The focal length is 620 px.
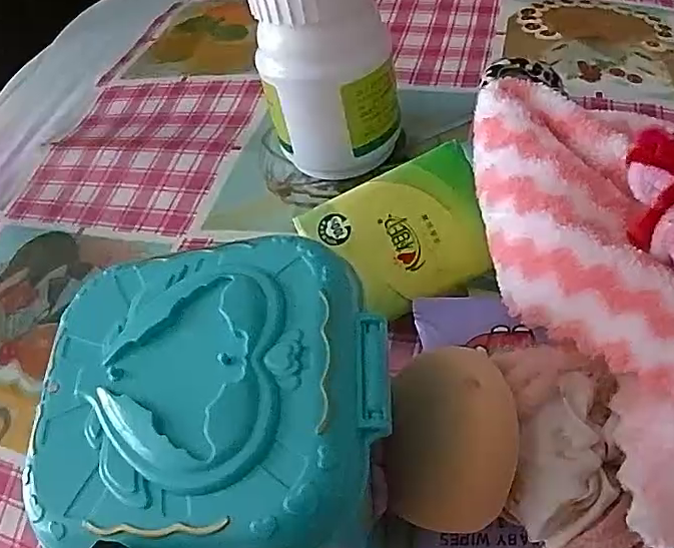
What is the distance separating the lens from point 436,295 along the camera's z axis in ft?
0.692

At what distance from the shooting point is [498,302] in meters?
0.195

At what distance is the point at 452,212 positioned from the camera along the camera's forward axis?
207 mm

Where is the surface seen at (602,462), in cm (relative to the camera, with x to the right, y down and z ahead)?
(6.7, 4.6, 13.9)

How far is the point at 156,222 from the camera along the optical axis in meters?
0.294

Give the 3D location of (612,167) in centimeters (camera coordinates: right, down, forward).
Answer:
(8.4, -3.5, 17.6)

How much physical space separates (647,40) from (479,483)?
0.319 metres

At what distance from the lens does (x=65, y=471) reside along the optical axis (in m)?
0.120

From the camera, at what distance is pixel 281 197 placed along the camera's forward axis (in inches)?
11.44

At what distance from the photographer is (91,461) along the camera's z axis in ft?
0.392

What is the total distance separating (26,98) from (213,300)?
37.4 centimetres

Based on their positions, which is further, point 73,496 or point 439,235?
point 439,235

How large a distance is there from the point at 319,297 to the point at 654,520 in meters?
0.092

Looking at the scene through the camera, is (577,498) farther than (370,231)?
No

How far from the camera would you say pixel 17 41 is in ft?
2.016

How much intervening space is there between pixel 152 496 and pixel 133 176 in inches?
9.46

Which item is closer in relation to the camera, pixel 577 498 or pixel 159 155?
pixel 577 498
